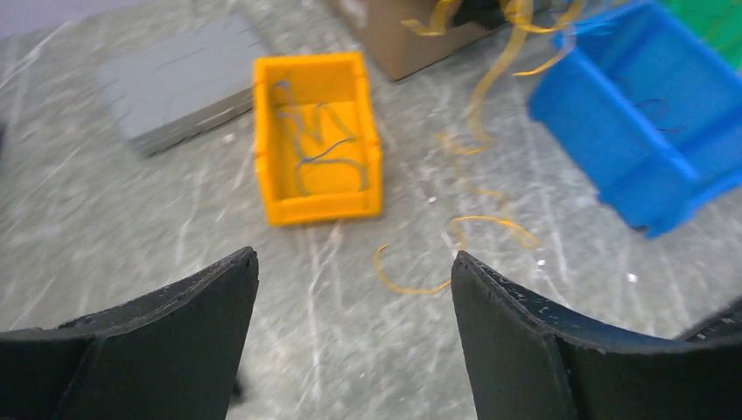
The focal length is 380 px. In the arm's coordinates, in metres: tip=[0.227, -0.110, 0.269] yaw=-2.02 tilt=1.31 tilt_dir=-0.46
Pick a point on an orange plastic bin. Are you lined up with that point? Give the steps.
Orange plastic bin: pixel (318, 148)
Where the gripper would land if it went straight down: (346, 332)
Error right in the picture ≈ -0.044 m
Error up in the picture ≈ 0.213 m
Picture right, in the arm's axes = (cos(yaw), sin(yaw)) = (cos(-2.02), sin(-2.02)) = (-0.434, -0.901)
Picture up, in the arm's axes = (-sin(yaw), cos(yaw)) = (0.901, -0.434)
Move = error right * picture right + error up * picture up = -0.044 * (-0.434, -0.901) + 0.213 * (0.901, -0.434) = (0.211, -0.053) m
New position = tip + move = (0.227, -0.110) + (0.211, -0.053) = (0.438, -0.163) m
Distance to move = sqrt(0.211^2 + (-0.053)^2) = 0.218 m
Lined up (within 0.02 m)? 0.218 >= 0.02, so no
